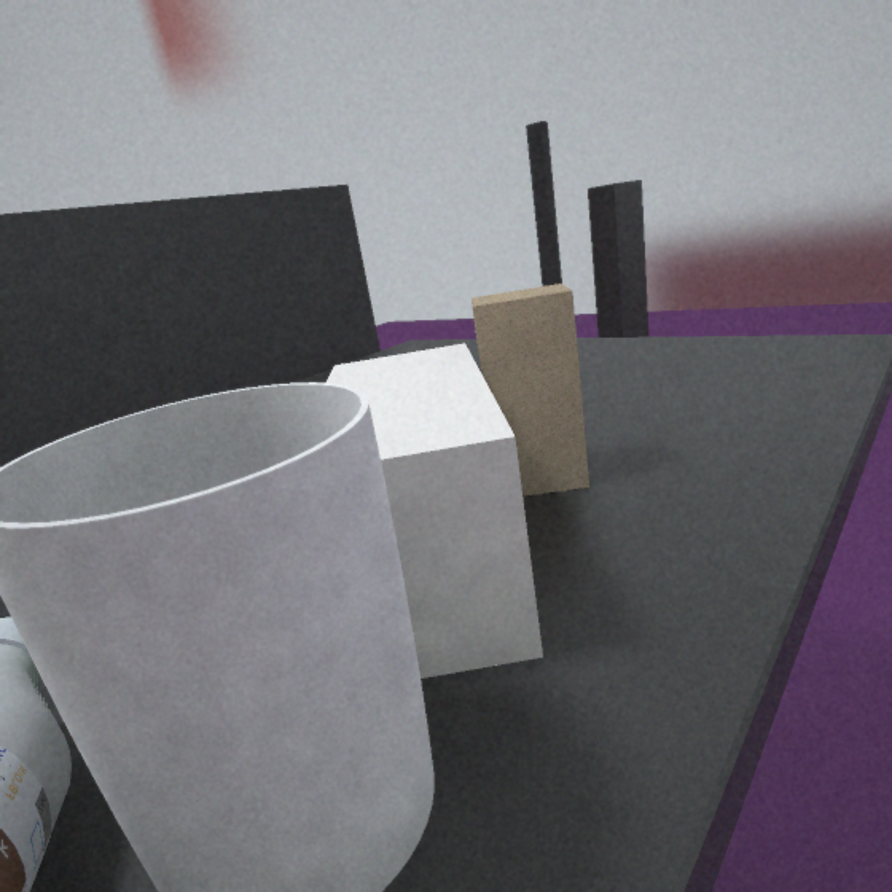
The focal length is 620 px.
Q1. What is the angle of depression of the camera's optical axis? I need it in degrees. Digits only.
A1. 20

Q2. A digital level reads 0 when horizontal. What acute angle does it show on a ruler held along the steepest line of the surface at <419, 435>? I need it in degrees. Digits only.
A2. 0

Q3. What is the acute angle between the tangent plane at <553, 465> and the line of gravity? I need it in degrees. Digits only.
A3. 0

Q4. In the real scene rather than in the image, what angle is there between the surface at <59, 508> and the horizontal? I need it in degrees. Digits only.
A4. 90

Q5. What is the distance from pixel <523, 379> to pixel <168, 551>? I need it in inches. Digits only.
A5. 9.7

